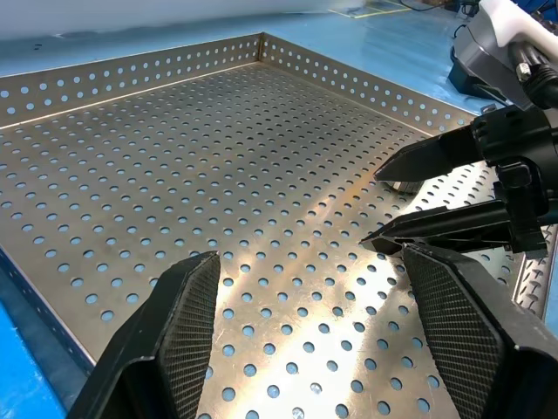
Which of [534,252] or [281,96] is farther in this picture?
[281,96]

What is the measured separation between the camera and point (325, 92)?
0.471m

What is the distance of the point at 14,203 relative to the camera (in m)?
0.232

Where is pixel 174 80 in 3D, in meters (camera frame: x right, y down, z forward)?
(-0.126, -0.164, 0.411)

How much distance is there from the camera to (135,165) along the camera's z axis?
289 mm

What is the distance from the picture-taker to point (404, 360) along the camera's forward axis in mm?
189

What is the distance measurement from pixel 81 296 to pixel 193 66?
0.324 m

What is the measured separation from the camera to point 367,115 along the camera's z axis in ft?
1.429

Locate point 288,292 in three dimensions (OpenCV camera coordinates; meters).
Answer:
(0.006, 0.048, 0.210)

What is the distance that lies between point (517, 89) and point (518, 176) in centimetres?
4.1

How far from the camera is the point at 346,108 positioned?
44.0cm

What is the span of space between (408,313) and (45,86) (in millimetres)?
342

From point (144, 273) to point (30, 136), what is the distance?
18.0 cm

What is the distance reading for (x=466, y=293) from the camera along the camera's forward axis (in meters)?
0.070

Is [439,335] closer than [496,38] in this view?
Yes

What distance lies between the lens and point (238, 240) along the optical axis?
0.785ft

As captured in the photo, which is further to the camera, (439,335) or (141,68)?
(141,68)

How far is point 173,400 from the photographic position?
65 millimetres

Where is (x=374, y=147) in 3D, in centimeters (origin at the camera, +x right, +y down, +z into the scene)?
(10.4, -7.3, 37.0)

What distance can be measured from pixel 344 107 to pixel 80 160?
31.2 cm

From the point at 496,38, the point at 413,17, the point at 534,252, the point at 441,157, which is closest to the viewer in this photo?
the point at 496,38

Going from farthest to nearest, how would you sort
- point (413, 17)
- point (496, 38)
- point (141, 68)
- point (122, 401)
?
point (413, 17)
point (141, 68)
point (496, 38)
point (122, 401)

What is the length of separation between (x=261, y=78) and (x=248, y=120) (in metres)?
0.124
